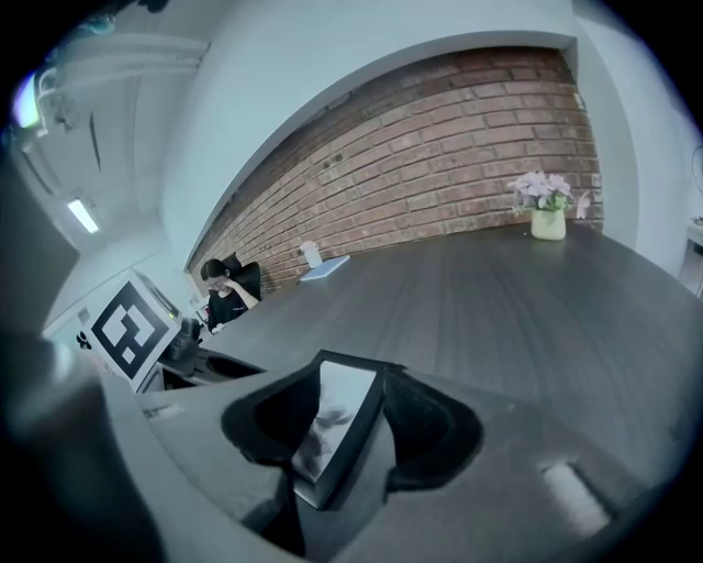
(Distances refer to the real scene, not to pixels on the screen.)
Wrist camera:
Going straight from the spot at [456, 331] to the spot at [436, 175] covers 23 inches.
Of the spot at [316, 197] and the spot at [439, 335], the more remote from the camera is the spot at [316, 197].
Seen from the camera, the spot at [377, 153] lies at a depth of 22 inches.
